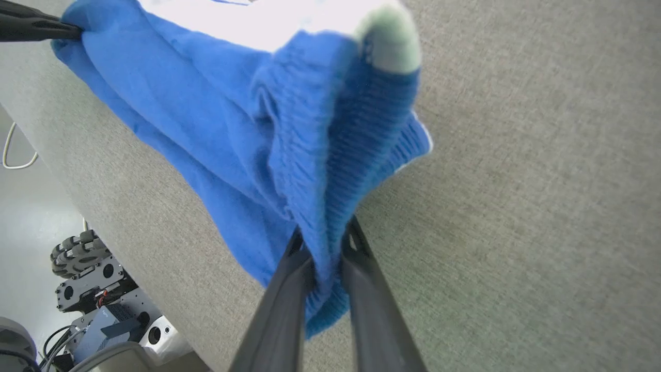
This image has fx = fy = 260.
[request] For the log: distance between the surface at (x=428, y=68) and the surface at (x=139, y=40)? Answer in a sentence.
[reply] A straight line from the surface at (x=428, y=68) to the surface at (x=139, y=40) would be 19.5 centimeters long.
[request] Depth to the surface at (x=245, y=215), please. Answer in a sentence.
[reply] Seen from the camera, the surface at (x=245, y=215) lies at a depth of 14.2 centimeters.
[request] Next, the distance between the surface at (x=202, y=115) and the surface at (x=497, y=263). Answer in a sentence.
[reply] The straight-line distance between the surface at (x=202, y=115) and the surface at (x=497, y=263) is 17.7 centimeters.
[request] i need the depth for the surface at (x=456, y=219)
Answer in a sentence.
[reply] The surface at (x=456, y=219) appears at a camera distance of 13.2 centimeters.
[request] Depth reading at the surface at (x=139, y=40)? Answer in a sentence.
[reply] The camera sees the surface at (x=139, y=40) at a depth of 17.2 centimeters.
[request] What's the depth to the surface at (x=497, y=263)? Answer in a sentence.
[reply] The surface at (x=497, y=263) lies at roughly 12.5 centimeters from the camera.
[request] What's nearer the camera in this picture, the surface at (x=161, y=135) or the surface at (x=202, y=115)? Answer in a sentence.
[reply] Comparing the surface at (x=161, y=135) and the surface at (x=202, y=115), the smaller distance from the camera belongs to the surface at (x=202, y=115).
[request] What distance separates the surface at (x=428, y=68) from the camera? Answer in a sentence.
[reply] Measured from the camera, the surface at (x=428, y=68) is 15.0 centimeters away.
